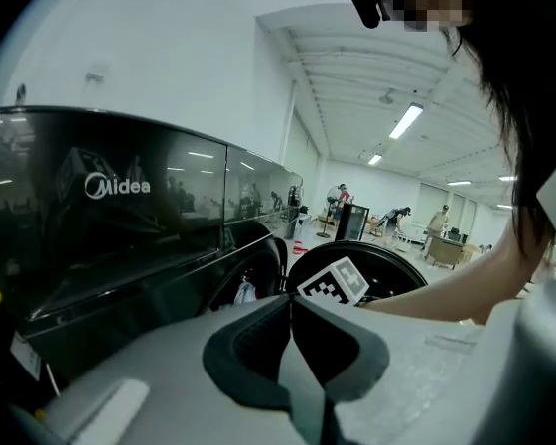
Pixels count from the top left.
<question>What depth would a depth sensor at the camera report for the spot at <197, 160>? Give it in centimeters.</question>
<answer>Looking through the camera, the spot at <197, 160> is about 12.4 cm away.</answer>
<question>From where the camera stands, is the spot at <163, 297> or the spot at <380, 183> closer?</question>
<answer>Depth-wise, of the spot at <163, 297> and the spot at <380, 183>, the nearer is the spot at <163, 297>.</answer>
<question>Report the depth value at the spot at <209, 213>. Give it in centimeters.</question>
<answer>The spot at <209, 213> sits 15.2 cm from the camera.</answer>
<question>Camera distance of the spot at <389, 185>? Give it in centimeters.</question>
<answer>In camera coordinates, the spot at <389, 185> has a depth of 441.1 cm.</answer>
